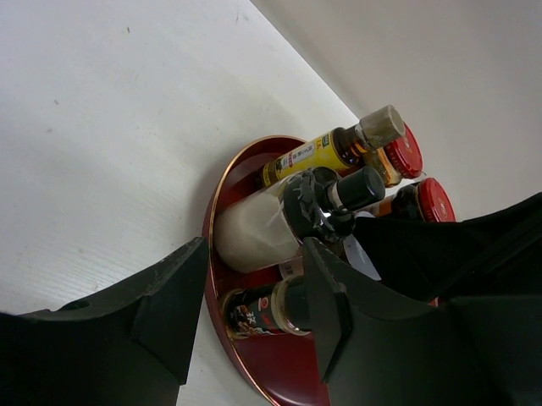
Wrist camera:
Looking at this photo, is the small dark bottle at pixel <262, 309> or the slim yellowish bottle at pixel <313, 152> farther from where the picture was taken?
The slim yellowish bottle.
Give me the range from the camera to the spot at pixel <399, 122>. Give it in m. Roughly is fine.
About 0.27 meters from the camera.
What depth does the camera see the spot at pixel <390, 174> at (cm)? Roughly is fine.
The camera is 30 centimeters from the spot at pixel <390, 174>.
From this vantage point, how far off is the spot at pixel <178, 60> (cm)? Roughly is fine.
I'd say 33 centimeters.
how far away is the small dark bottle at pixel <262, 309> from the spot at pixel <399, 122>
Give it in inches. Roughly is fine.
roughly 7 inches
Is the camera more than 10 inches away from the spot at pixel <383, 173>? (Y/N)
Y.
